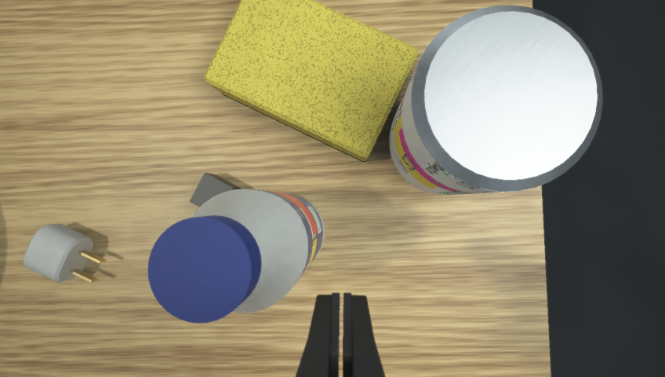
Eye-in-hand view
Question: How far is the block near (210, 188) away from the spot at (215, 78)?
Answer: 2.5 inches

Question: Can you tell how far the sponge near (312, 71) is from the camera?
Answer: 9.6 inches

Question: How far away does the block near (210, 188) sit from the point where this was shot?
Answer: 10.2 inches

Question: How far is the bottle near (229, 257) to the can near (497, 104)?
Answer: 4.0 inches

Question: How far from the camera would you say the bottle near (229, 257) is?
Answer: 4.9 inches

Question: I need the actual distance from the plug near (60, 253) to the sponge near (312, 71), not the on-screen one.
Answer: 7.1 inches

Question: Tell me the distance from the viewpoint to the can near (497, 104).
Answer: 5.9 inches

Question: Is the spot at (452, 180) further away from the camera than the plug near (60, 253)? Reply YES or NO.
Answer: NO

